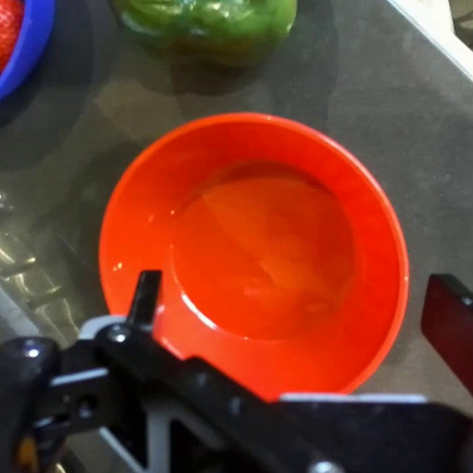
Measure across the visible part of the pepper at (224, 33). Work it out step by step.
True size ≈ 5.8 cm
Endpoints: (134, 33), (288, 33)
Size in the image = 288 - 134 = 154 px
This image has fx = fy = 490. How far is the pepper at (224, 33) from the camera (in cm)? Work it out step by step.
Distance from the camera = focal length · true size / size in the image = 490 · 5.8 / 154 = 18.5 cm
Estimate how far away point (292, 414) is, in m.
0.086
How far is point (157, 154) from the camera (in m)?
0.220
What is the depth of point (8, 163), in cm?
29.8
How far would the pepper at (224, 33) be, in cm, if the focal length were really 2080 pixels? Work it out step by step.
Distance from the camera = focal length · true size / size in the image = 2080 · 5.8 / 154 = 78.3 cm
